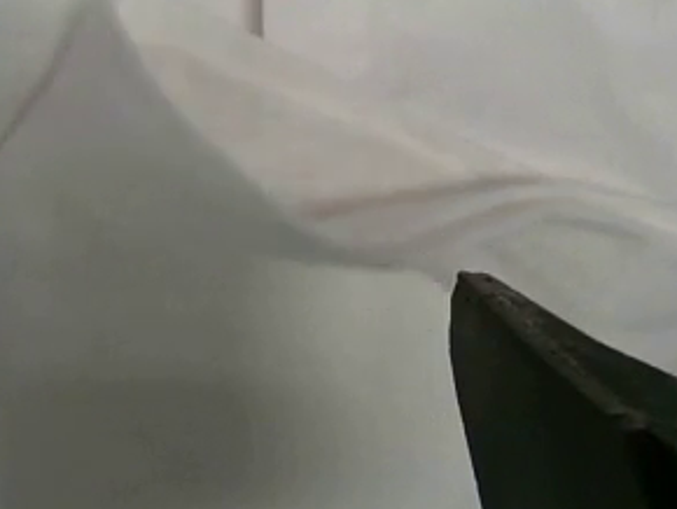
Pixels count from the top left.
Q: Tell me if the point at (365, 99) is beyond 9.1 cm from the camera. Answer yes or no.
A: Yes
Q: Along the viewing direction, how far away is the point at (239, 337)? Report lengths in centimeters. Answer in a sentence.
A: The image puts the point at (239, 337) at a depth of 22.9 cm.
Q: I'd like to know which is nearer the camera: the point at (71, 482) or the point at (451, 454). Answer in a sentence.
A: In this photo, of the point at (71, 482) and the point at (451, 454), the one closer to the camera is the point at (71, 482).
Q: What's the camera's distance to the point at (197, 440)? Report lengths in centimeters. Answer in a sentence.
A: Looking through the camera, the point at (197, 440) is about 23.3 cm away.
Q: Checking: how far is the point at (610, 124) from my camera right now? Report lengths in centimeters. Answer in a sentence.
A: The point at (610, 124) has a depth from the camera of 25.0 cm.
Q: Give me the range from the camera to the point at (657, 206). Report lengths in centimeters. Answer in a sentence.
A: The image puts the point at (657, 206) at a depth of 25.4 cm.
